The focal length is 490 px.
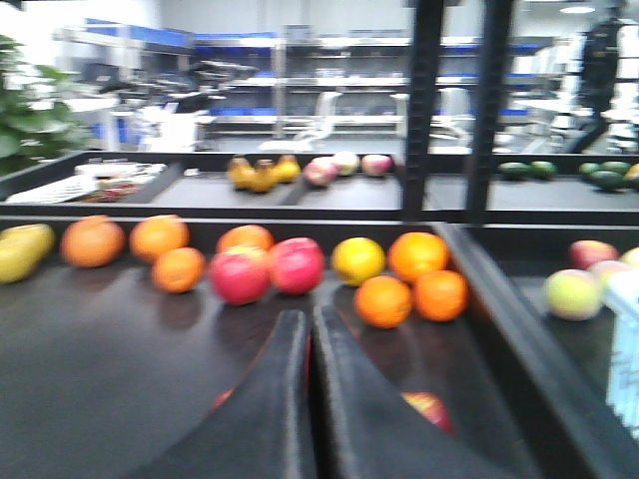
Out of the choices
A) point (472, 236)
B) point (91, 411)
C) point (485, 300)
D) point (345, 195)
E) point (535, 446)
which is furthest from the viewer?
point (345, 195)

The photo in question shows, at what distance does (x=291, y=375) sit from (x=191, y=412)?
1.679 feet

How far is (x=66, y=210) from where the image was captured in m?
1.115

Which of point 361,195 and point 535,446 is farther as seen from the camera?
point 361,195

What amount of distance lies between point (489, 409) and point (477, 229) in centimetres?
47.1

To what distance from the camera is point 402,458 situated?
0.199ft

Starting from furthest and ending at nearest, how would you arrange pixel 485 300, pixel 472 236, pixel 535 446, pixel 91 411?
pixel 472 236 > pixel 485 300 > pixel 91 411 > pixel 535 446

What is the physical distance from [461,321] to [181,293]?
449mm

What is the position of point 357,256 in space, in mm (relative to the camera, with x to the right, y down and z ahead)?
(81, 64, 822)

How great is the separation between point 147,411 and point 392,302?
1.117 ft

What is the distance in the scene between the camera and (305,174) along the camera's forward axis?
1.577 metres

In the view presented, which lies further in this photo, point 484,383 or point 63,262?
point 63,262

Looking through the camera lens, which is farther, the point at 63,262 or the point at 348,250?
the point at 63,262

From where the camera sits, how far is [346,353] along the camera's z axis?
3.65 inches

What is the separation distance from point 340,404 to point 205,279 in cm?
83.5

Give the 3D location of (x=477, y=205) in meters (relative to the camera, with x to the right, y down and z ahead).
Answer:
(0.331, -0.026, 0.976)

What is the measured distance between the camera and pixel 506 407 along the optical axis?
549 mm

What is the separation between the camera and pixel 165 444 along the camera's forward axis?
0.498m

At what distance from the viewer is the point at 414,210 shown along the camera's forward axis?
99.7cm

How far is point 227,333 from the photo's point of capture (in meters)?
0.699

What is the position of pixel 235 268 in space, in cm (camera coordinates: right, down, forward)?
(-11.3, 7.7, 75.1)

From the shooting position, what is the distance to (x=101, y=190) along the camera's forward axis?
138.1cm

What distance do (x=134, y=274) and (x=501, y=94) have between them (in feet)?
2.425
